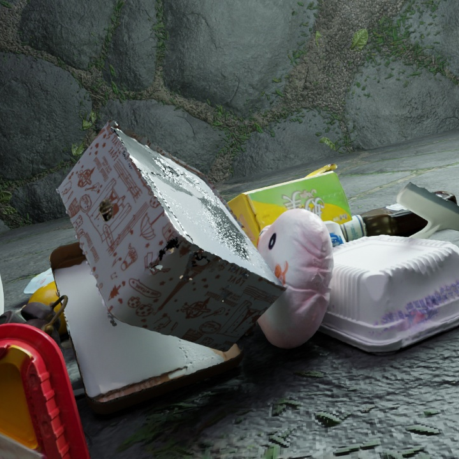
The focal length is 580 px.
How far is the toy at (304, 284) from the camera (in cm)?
53.2
